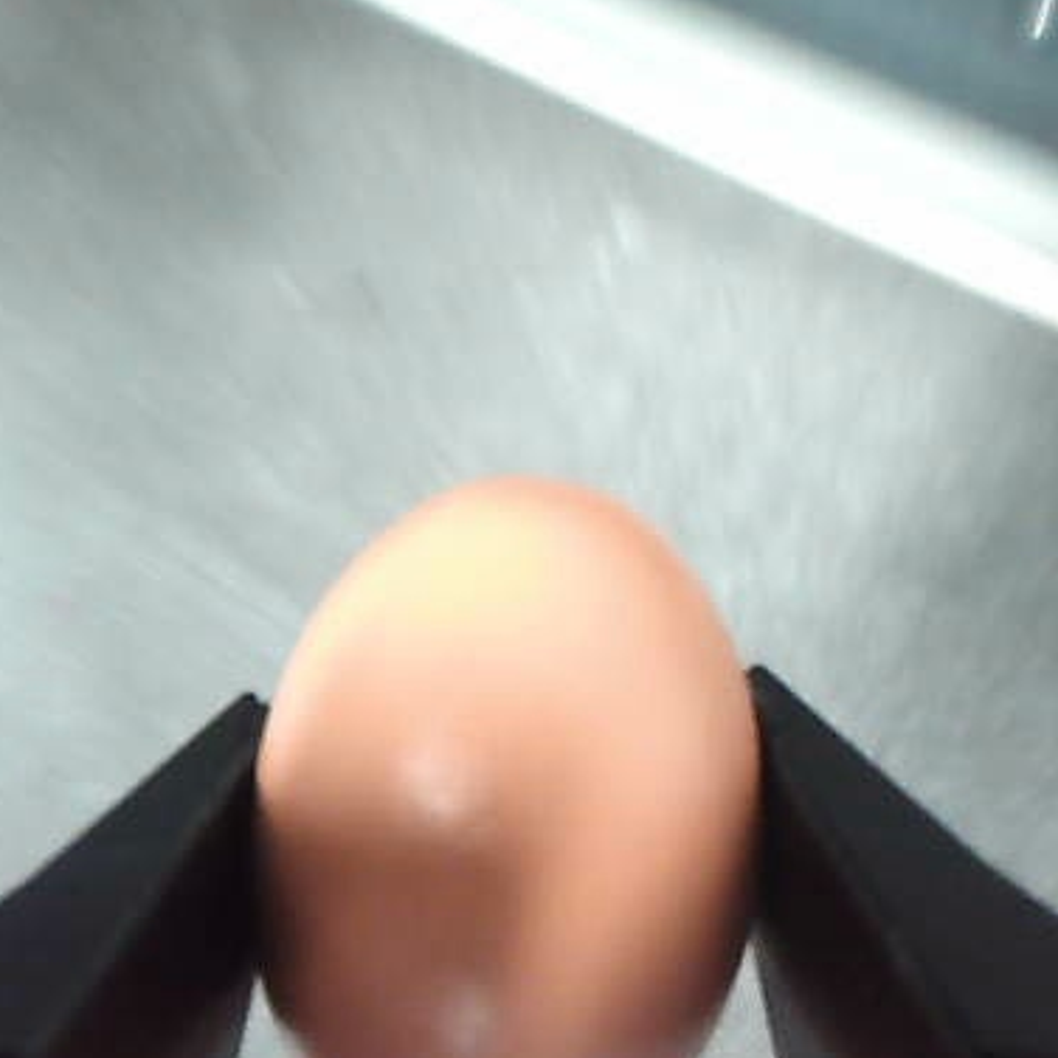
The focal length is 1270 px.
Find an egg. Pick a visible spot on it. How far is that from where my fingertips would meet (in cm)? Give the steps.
Where the fingertips would meet: pixel (508, 722), depth ≈ 12.3 cm
Egg: pixel (510, 752), depth ≈ 9.2 cm
Ahead = object depth - fingertip depth = 9.2 - 12.3 = -3.1 cm
Right of the fingertips ≈ 0.0 cm
Down from the fingertips ≈ -0.5 cm
Distance = √(ahead² + right² + down²) = √((-3.1)² + 0.0² + (-0.5)²) = 3.1 cm
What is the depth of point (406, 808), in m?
0.092
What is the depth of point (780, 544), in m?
0.285
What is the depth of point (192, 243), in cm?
33.2
